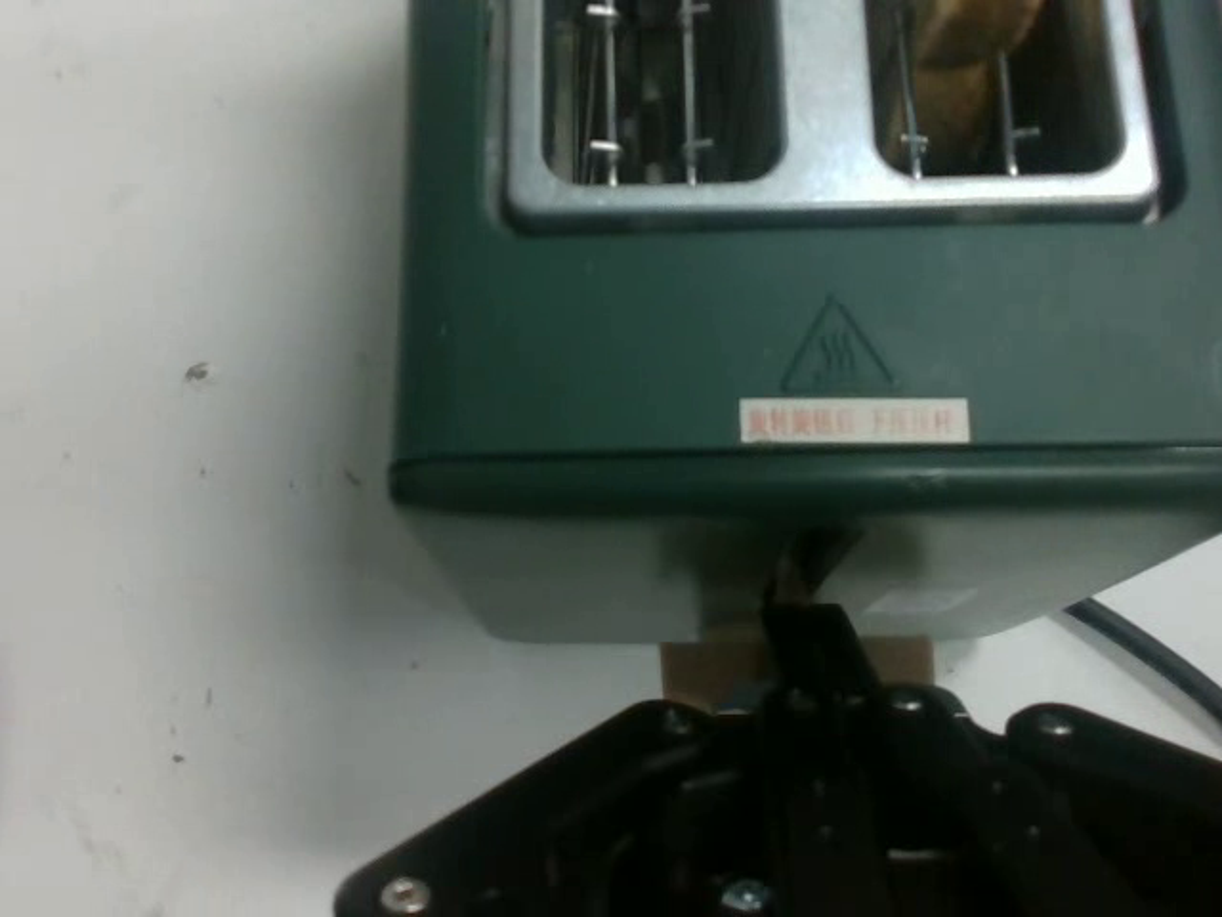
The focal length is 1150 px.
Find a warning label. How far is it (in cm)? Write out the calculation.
Location: (856, 419)
Edge pixels: (739, 421), (969, 421)
Size in the image = 969 - 739 = 230 px
Actual size ≈ 3.1 cm
Depth = focal length * actual size / size in the image = 1150 * 3.1 / 230 = 15.5 cm
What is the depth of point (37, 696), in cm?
31.0
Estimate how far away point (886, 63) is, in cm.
19.1
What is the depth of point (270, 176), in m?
0.349
